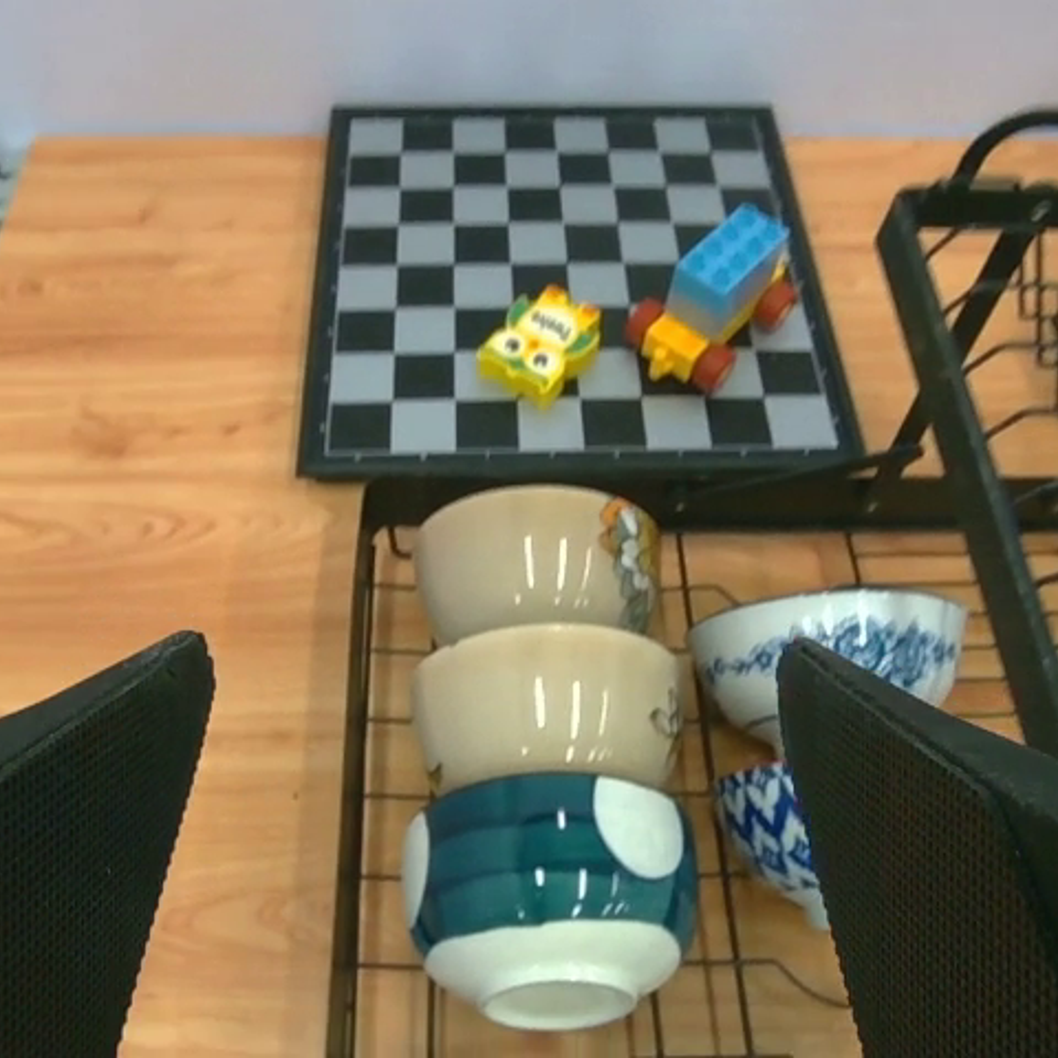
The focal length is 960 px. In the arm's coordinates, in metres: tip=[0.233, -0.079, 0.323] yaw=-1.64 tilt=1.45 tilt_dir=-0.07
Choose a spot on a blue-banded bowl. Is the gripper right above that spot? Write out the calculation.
Blue-banded bowl: at (549, 858)
Going straight down, the gripper lands at: (479, 925)
Error right in the picture ≈ 0.023 m
Error up in the picture ≈ 0.020 m
Picture right, in the arm's axes = (cos(yaw), sin(yaw)) = (cos(-1.64), sin(-1.64)) = (-0.069, -0.998)
Picture up, in the arm's axes = (-sin(yaw), cos(yaw)) = (0.998, -0.069)
Move = error right * picture right + error up * picture up = 0.023 * (-0.069, -0.998) + 0.020 * (0.998, -0.069) = (0.018, -0.024) m
Target = tip + move = (0.233, -0.079) + (0.018, -0.024) = (0.251, -0.103) m
Distance to move = sqrt(0.018^2 + (-0.024)^2) = 0.030 m
Lined up (within 0.02 m)? 0.030 >= 0.02, so no
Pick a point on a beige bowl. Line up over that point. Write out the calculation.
Beige bowl: at (543, 695)
Going straight down, the gripper lands at: (479, 925)
Error right in the picture ≈ 0.022 m
Error up in the picture ≈ 0.080 m
Picture right, in the arm's axes = (cos(yaw), sin(yaw)) = (cos(-1.64), sin(-1.64)) = (-0.069, -0.998)
Picture up, in the arm's axes = (-sin(yaw), cos(yaw)) = (0.998, -0.069)
Move = error right * picture right + error up * picture up = 0.022 * (-0.069, -0.998) + 0.080 * (0.998, -0.069) = (0.078, -0.027) m
Target = tip + move = (0.233, -0.079) + (0.078, -0.027) = (0.311, -0.106) m
Distance to move = sqrt(0.078^2 + (-0.027)^2) = 0.083 m
Already lined up (within 0.02 m)? 0.083 >= 0.02, so no
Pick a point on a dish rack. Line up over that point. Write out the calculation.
Dish rack: at (986, 530)
Going straight down, the gripper lands at: (479, 925)
Error right in the picture ≈ 0.126 m
Error up in the picture ≈ 0.070 m
Picture right, in the arm's axes = (cos(yaw), sin(yaw)) = (cos(-1.64), sin(-1.64)) = (-0.069, -0.998)
Picture up, in the arm's axes = (-sin(yaw), cos(yaw)) = (0.998, -0.069)
Move = error right * picture right + error up * picture up = 0.126 * (-0.069, -0.998) + 0.070 * (0.998, -0.069) = (0.061, -0.131) m
Target = tip + move = (0.233, -0.079) + (0.061, -0.131) = (0.294, -0.210) m
Distance to move = sqrt(0.061^2 + (-0.131)^2) = 0.145 m
Already lined up (within 0.02 m)? 0.145 >= 0.02, so no
